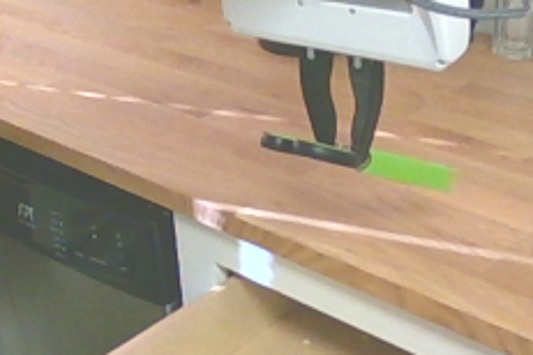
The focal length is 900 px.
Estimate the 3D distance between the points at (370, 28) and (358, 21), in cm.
1.0
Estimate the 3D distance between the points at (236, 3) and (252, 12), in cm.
1.6
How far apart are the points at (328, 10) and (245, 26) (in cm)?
8.3
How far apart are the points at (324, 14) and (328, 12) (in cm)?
0.5
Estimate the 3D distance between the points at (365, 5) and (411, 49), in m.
0.05
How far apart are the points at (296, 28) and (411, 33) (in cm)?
9.9
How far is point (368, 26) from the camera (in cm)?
64.9
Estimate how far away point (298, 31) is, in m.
0.69
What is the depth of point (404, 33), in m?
0.64
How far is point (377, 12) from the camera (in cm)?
63.9
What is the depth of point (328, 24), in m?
0.67
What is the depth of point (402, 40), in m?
0.64
